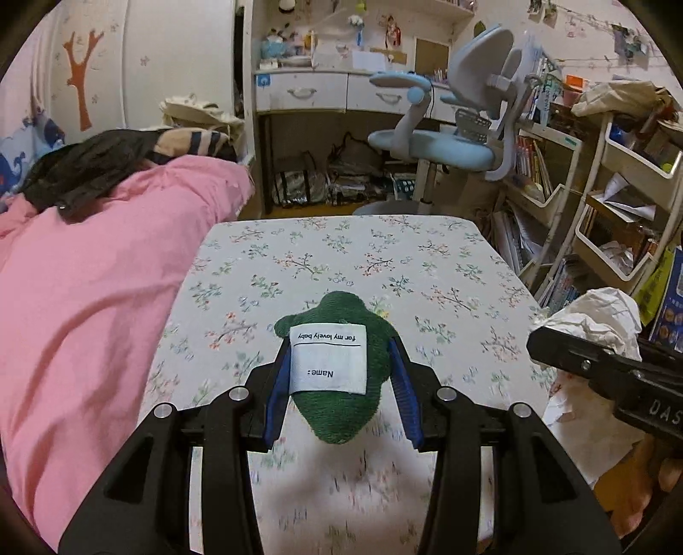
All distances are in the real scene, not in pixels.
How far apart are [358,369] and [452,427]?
0.044 metres

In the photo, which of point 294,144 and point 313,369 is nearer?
point 313,369

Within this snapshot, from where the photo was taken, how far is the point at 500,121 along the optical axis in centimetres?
58.7

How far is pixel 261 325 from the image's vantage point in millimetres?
275

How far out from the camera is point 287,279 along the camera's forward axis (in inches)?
13.26

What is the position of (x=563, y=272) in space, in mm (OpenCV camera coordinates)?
(748, -18, 644)

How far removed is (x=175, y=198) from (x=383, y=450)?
55.5 centimetres

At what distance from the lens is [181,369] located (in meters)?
0.218

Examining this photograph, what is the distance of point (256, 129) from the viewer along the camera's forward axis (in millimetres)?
1011

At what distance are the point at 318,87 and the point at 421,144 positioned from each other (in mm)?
638

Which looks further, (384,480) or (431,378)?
(384,480)

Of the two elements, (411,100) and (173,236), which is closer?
(173,236)

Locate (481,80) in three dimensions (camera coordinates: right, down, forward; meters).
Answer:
(0.377, -0.525, 0.473)

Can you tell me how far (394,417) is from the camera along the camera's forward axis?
20.1cm

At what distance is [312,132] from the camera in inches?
58.43

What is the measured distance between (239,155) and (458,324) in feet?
3.429

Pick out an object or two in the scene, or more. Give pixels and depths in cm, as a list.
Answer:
- floral bedsheet (376, 503): 14.0 cm
- green plush (341, 410): 8.8 cm
- flowered bed (341, 255): 38.2 cm

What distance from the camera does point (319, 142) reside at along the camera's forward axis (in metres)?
1.528
